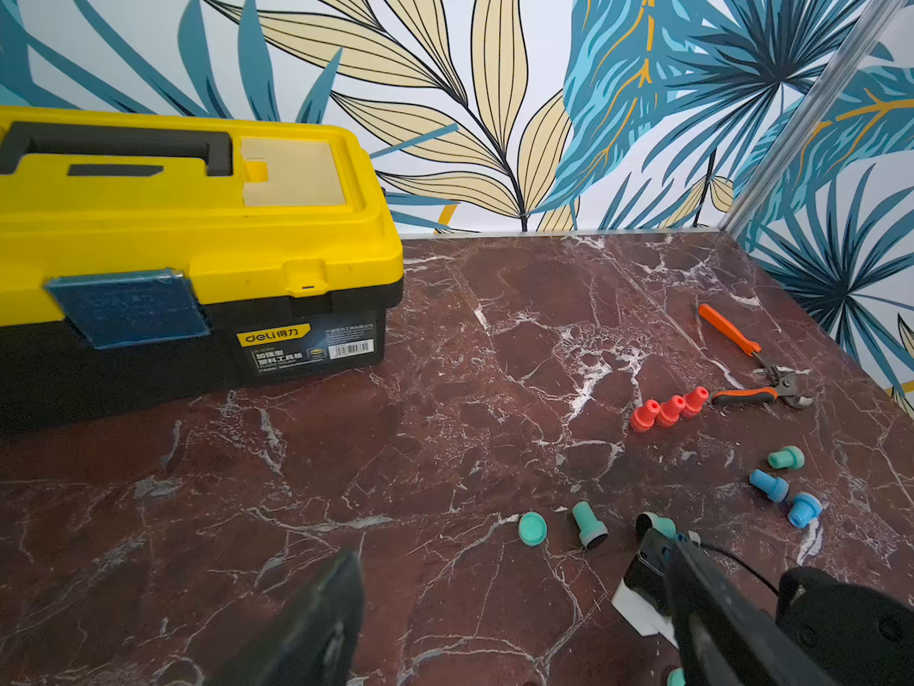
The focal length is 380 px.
Prompt: Along the direction of approach, how far does the teal cap at (533, 525) lie ahead of the tips? Round it.
Response: approximately 0.19 m

Prompt: Which way must you shift to be aligned with the teal cap at (533, 525): left or right?
Response: right

